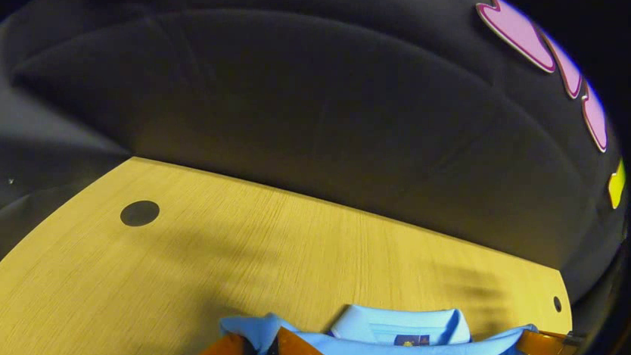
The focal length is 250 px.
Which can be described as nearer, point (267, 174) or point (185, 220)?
point (185, 220)

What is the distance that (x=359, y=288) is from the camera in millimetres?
228

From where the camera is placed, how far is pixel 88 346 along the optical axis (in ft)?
0.260

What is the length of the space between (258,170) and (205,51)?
191mm

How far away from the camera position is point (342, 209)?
35.1 cm

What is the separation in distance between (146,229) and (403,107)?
0.319 m

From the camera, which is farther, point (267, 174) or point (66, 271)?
point (267, 174)

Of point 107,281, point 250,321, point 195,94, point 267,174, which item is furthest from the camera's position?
point 267,174

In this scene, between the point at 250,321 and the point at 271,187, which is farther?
the point at 271,187

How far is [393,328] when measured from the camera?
0.189m

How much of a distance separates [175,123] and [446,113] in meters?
0.320

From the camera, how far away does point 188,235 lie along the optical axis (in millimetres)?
237

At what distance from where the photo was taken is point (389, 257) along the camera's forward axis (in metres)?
0.281

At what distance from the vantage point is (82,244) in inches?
6.71

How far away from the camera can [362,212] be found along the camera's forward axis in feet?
1.167

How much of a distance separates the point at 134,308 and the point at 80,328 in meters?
0.063

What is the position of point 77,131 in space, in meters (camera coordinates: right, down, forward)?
(-0.397, -0.123, 0.264)

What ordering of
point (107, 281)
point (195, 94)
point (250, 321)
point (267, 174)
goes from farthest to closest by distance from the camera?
point (267, 174), point (195, 94), point (107, 281), point (250, 321)

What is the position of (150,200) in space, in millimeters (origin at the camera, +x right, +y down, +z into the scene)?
(-222, 28, 274)

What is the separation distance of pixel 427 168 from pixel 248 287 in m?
0.246

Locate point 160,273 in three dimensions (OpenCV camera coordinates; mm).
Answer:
(-147, 102, 180)

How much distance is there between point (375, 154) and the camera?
10.74 inches

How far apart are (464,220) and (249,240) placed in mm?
308
